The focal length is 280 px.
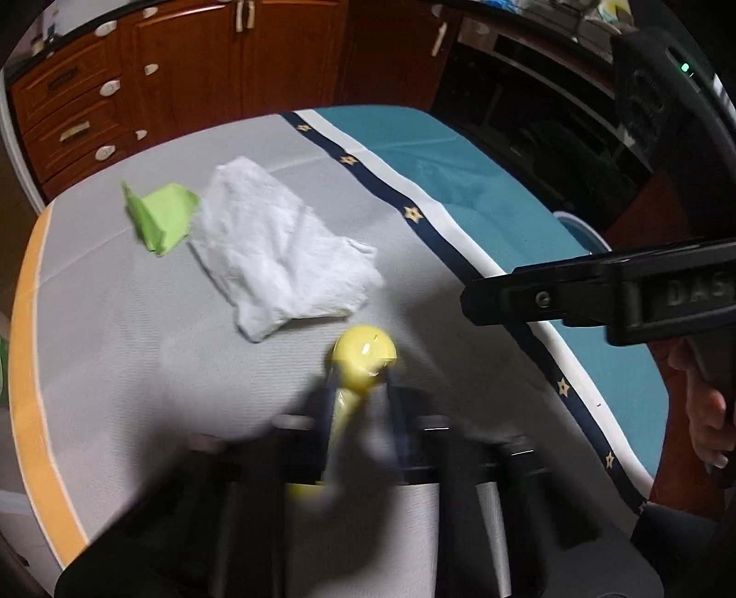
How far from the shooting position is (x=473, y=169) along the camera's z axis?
0.296 metres

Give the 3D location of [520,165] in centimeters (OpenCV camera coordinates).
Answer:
(40.5, -33.8, 57.5)

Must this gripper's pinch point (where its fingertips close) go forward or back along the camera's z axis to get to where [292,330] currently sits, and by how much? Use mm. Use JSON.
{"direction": "forward", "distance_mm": 22}

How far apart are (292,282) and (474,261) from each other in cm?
14.6

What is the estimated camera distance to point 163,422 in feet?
0.363

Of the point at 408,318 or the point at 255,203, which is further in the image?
the point at 408,318

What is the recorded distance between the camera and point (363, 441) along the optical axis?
12.8cm

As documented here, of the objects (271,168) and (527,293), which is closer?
(527,293)

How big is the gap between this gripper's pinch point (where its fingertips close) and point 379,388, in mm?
19

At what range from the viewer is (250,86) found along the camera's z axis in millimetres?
749

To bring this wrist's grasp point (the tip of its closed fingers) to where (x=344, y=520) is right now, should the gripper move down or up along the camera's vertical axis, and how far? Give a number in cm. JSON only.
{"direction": "down", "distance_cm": 7.1}

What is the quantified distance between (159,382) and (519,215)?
0.344 metres

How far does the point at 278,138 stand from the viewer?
0.842ft

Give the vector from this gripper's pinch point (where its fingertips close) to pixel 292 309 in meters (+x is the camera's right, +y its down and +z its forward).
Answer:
(-0.032, -0.030, 0.002)

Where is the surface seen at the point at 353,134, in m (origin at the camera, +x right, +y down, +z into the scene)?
(-0.008, -0.190, 0.286)

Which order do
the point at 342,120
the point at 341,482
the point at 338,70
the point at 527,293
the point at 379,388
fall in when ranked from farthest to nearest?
the point at 338,70, the point at 342,120, the point at 379,388, the point at 341,482, the point at 527,293

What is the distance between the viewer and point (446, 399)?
14.7cm

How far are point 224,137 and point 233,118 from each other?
32.71 inches

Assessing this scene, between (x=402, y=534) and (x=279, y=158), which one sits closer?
(x=402, y=534)

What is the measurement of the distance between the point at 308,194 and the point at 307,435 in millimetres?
184

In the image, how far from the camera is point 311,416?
96 mm

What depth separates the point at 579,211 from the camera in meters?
0.493

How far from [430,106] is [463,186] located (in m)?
0.642

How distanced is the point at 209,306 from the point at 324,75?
3.828ft

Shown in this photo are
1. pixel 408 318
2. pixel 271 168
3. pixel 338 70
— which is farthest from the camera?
pixel 338 70

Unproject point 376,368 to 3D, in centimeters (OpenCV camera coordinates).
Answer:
(0.8, 3.3, 13.2)

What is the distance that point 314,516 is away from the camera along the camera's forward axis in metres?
0.103
